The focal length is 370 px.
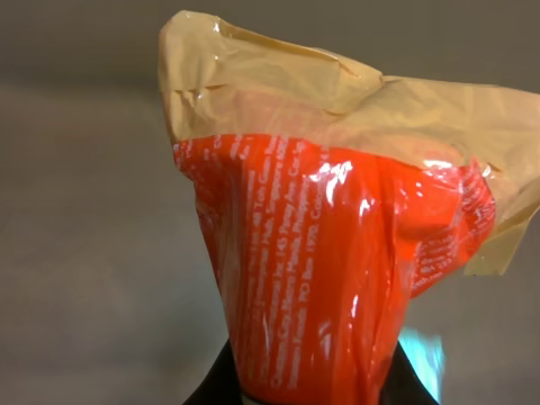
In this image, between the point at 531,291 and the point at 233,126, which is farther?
the point at 531,291

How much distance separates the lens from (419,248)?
0.07 meters

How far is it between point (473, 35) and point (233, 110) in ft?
1.76

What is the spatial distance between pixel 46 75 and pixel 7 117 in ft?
0.25

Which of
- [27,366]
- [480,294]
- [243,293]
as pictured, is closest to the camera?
[243,293]

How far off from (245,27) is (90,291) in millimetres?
373

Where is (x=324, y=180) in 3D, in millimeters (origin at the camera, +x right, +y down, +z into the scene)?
(9, -4, 60)

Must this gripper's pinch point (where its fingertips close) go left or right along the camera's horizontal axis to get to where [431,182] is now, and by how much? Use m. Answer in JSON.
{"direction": "right", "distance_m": 0.022}

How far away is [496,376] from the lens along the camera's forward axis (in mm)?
459

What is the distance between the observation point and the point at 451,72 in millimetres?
543

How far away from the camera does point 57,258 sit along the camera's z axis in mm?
458

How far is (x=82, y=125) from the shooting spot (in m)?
0.54

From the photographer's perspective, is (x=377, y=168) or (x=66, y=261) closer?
(x=377, y=168)

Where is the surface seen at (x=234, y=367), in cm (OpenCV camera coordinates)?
(-0.6, 3.0, 6.7)

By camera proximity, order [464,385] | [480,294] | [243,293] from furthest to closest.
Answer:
[480,294], [464,385], [243,293]

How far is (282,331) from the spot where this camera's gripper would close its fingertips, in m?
0.04

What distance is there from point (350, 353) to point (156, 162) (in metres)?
0.51

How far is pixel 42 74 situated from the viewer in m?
0.53

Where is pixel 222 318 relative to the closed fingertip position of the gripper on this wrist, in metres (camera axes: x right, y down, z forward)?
(-0.065, 0.108, 0.357)

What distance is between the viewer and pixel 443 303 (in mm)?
494

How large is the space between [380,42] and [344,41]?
0.05m

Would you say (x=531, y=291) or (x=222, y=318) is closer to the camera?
(x=222, y=318)

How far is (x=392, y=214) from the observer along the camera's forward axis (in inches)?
2.35

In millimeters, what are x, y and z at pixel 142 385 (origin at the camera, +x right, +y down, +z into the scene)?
(-139, 201, 412)

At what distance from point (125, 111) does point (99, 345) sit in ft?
1.06

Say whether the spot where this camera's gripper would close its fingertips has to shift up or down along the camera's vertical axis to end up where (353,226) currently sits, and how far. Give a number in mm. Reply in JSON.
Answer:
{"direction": "up", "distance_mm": 30}

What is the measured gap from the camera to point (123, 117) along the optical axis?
55.2cm
